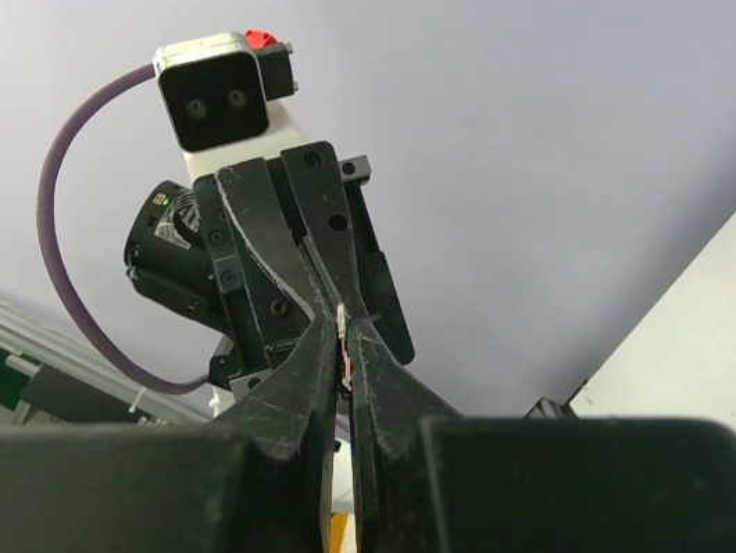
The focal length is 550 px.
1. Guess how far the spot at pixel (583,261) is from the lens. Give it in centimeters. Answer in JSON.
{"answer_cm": 77.1}
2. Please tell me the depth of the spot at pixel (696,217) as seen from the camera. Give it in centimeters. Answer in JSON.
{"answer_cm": 75.1}
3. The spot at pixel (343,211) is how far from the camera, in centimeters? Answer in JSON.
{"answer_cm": 21.7}
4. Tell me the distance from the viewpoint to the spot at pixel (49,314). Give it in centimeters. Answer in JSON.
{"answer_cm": 77.0}
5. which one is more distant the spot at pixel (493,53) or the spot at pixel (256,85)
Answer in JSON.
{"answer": "spot at pixel (493,53)"}
